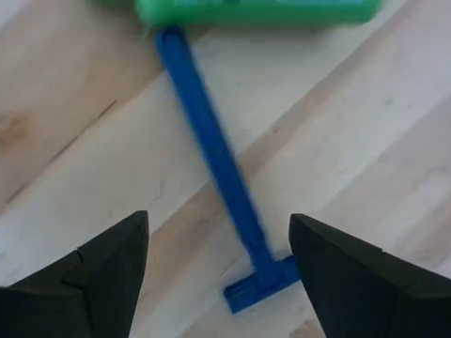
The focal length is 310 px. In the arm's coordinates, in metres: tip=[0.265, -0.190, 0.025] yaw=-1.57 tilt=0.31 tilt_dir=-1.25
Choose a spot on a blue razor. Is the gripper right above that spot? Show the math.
Blue razor: pixel (220, 184)
Going straight down, the gripper lands at: (202, 206)
Error right in the image ≈ 0.006 m
Error up in the image ≈ 0.010 m
Image right, in the arm's axes = (cos(yaw), sin(yaw)) = (cos(-1.57), sin(-1.57)) = (0.001, -1.000)
Image up, in the arm's axes = (-sin(yaw), cos(yaw)) = (1.000, 0.001)
Move = error right * image right + error up * image up = 0.006 * (0.001, -1.000) + 0.010 * (1.000, 0.001) = (0.010, -0.006) m
New position = tip + move = (0.265, -0.190) + (0.010, -0.006) = (0.275, -0.196) m
Distance to move = sqrt(0.010^2 + (-0.006)^2) = 0.012 m
Lined up (within 0.02 m)? 0.012 < 0.02, so yes
